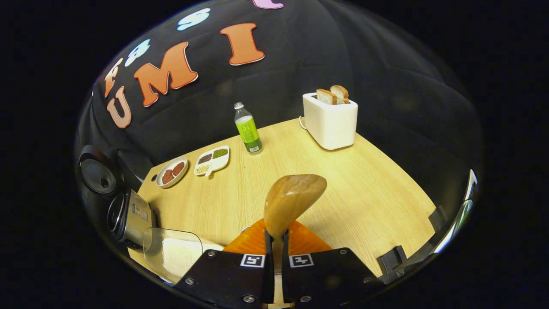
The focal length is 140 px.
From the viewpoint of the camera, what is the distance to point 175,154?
2.209 ft

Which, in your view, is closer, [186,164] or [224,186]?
[224,186]

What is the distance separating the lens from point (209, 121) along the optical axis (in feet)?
2.012

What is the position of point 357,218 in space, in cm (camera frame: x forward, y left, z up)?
(21.8, -16.6, -13.9)

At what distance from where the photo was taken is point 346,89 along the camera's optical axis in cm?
61.7

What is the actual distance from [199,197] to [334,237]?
1.306ft

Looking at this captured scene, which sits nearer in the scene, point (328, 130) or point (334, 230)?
point (334, 230)

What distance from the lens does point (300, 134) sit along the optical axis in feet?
1.757

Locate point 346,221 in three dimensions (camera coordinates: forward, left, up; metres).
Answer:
(0.221, -0.143, -0.144)

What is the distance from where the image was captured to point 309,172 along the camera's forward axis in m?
0.367

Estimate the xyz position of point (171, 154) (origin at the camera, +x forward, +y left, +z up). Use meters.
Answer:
(0.665, 0.630, 0.023)

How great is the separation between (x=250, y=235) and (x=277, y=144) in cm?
44.1

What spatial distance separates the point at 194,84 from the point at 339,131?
64.0 centimetres

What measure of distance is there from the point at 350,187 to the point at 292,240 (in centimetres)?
25.5

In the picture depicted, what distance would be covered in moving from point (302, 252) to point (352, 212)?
0.219 meters

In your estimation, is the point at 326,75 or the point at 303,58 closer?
the point at 303,58

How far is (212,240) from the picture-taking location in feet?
0.801

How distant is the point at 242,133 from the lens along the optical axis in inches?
17.24

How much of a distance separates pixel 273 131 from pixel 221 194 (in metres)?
0.384

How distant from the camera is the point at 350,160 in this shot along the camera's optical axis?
0.356 m

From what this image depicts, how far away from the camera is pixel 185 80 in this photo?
0.439 meters

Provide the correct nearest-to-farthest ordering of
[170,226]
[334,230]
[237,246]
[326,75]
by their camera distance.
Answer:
[237,246] → [334,230] → [170,226] → [326,75]

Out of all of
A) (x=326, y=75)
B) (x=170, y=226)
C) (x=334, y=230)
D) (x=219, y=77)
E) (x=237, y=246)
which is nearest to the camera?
(x=237, y=246)
